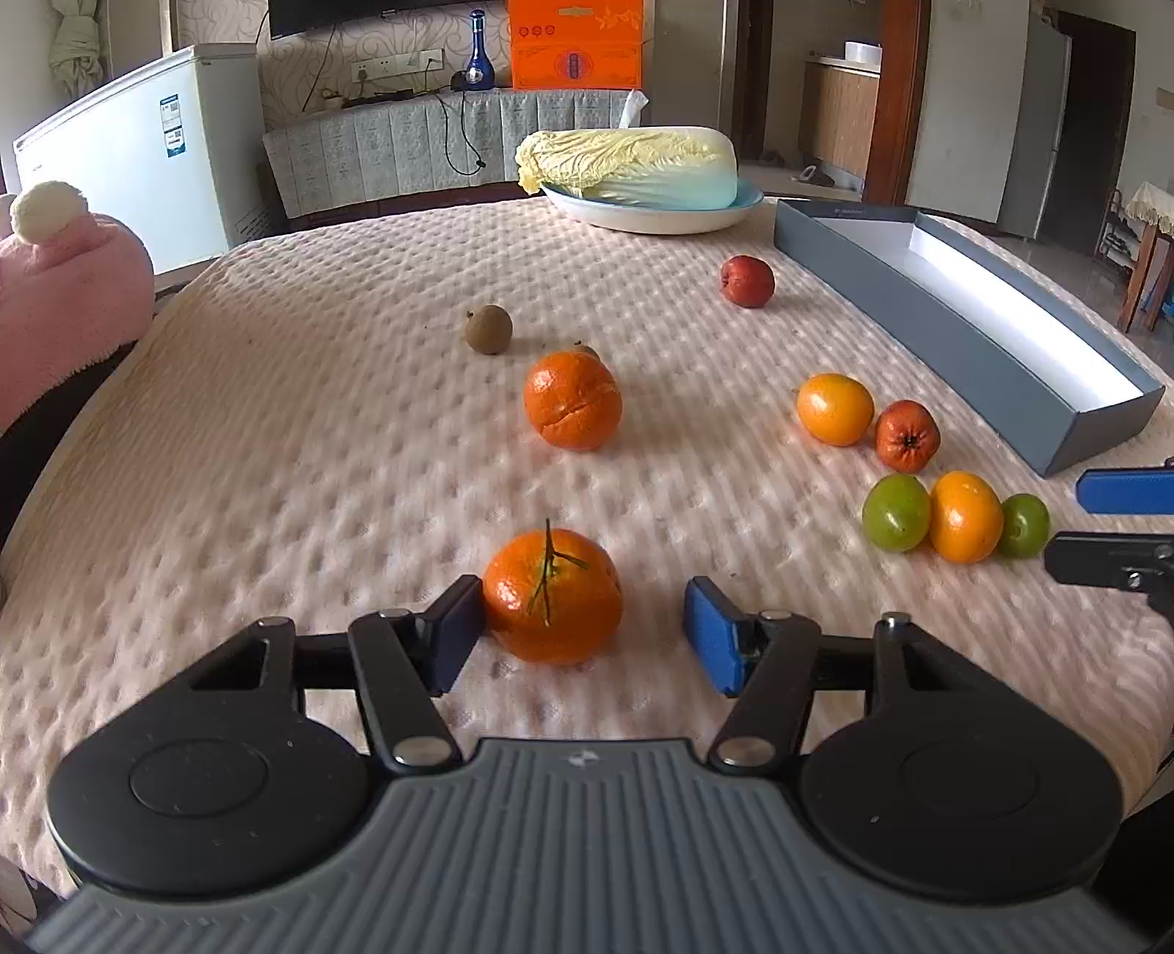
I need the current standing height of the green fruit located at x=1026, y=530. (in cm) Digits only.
2.5
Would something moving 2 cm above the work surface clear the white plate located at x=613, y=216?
No.
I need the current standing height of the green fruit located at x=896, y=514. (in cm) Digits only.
2.4
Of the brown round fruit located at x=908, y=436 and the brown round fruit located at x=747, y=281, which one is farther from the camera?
brown round fruit located at x=747, y=281
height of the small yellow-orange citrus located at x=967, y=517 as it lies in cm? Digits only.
2.9
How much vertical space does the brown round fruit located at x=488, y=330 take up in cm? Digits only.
2.0
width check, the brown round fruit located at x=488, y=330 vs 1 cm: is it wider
Yes.
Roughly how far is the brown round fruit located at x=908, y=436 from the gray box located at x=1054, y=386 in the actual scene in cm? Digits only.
20.5
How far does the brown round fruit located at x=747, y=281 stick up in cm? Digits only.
2.9
